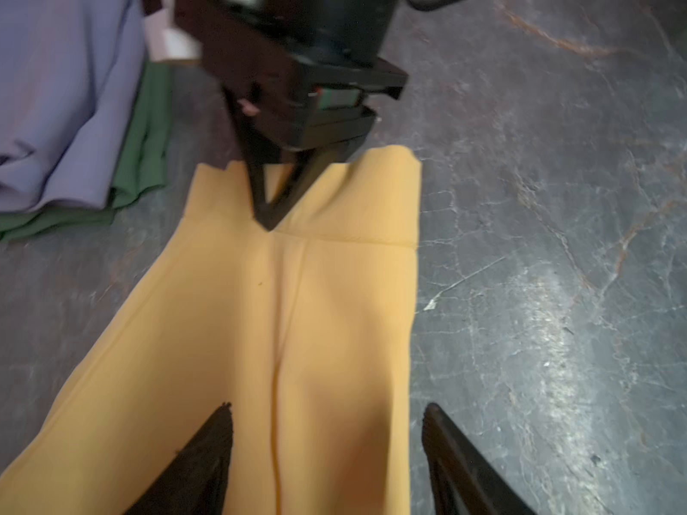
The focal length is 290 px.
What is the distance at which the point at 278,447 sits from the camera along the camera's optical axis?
0.492 feet

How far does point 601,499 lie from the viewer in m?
0.138

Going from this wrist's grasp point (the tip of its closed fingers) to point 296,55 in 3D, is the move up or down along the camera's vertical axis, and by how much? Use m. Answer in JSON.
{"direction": "up", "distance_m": 0.108}

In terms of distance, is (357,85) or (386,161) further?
(386,161)

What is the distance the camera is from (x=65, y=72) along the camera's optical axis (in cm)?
18.5

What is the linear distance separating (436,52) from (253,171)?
16.8 cm

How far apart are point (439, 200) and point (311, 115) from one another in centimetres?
11.5

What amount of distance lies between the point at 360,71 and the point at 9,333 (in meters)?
0.309

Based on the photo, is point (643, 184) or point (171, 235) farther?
point (171, 235)

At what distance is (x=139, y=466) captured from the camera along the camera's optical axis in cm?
16.2

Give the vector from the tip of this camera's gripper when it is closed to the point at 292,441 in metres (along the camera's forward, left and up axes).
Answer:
(0.054, 0.021, -0.039)

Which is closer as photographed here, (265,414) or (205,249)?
(265,414)

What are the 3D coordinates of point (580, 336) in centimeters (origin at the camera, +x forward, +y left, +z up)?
(15.7, -12.2, -3.8)

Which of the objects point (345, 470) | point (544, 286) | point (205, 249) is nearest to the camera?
point (345, 470)

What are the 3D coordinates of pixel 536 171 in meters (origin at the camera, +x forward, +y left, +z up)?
(0.185, -0.118, 0.050)

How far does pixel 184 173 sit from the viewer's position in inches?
8.94

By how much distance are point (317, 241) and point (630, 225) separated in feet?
0.571

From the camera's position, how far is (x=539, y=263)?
6.66 inches

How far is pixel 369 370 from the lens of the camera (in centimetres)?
15.5

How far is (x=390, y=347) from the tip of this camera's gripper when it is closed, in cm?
6.8

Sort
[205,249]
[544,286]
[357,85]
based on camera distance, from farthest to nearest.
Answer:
[205,249] → [544,286] → [357,85]

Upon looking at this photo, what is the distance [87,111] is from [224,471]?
24.2cm

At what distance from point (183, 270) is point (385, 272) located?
13.5 cm

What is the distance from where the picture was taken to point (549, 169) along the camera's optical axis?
18.3cm

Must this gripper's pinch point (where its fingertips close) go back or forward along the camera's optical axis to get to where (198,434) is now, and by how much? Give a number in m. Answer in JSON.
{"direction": "back", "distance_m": 0.018}

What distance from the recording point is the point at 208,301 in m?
0.184

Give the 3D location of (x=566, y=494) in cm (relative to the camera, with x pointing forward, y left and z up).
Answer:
(14.0, -10.2, -10.2)
